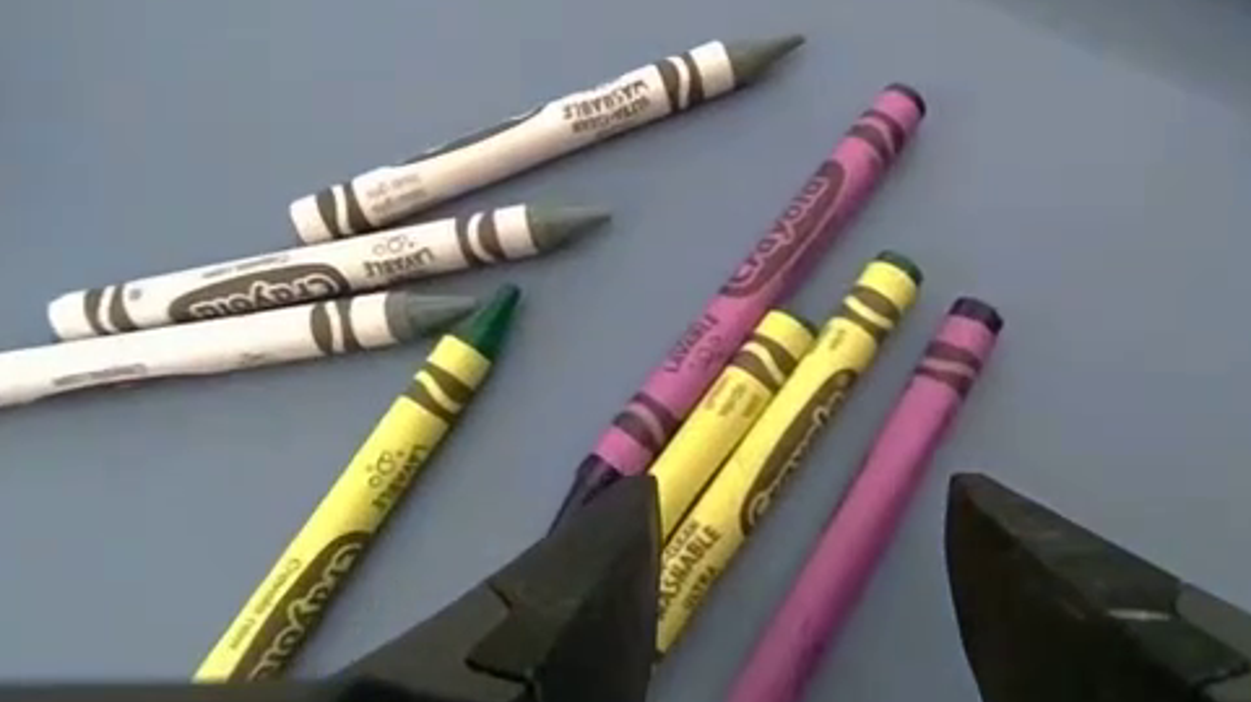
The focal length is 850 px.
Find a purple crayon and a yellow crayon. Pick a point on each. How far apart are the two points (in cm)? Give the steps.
Purple crayon: pixel (841, 185), depth ≈ 13.6 cm
Yellow crayon: pixel (719, 523), depth ≈ 11.9 cm
Gap in the image plane ≈ 5.5 cm
Depth gap = 13.6 - 11.9 = 1.7 cm
Distance = √(gap in the image plane² + depth gap²) = √(5.5² + 1.7²) = 5.8 cm
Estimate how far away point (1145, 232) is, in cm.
13.4
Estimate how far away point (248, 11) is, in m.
0.160
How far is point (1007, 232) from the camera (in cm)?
13.5
